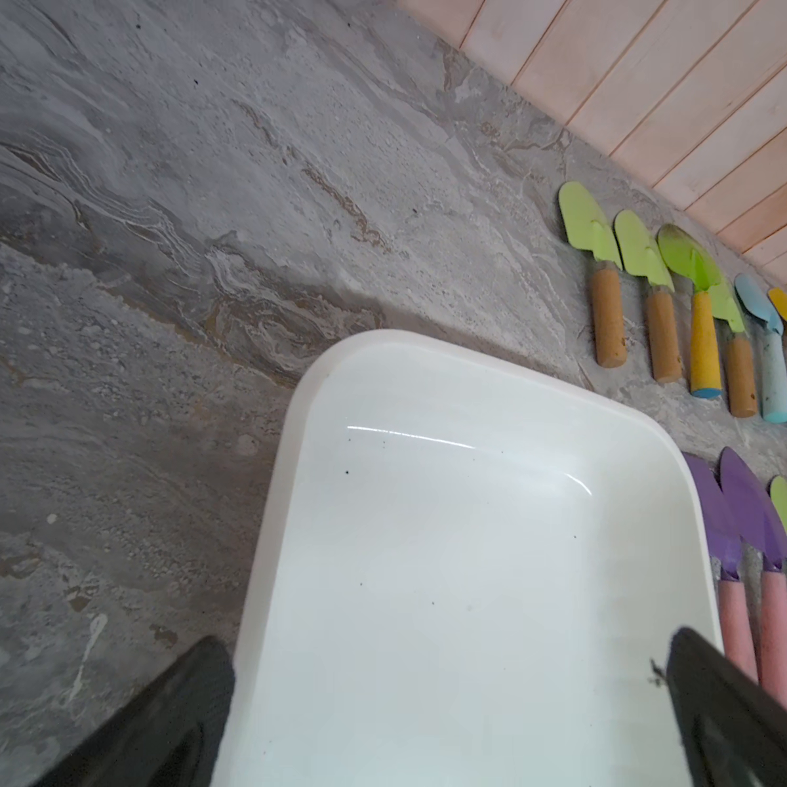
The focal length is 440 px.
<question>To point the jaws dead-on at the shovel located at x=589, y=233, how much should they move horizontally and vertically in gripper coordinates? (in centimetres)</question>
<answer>right: 12.2 cm / up: 3.7 cm</answer>
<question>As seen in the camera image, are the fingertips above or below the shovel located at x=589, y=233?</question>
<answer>below</answer>
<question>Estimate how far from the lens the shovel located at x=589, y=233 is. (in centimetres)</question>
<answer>38.4 cm</answer>
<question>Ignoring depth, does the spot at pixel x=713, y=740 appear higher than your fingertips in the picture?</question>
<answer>no</answer>
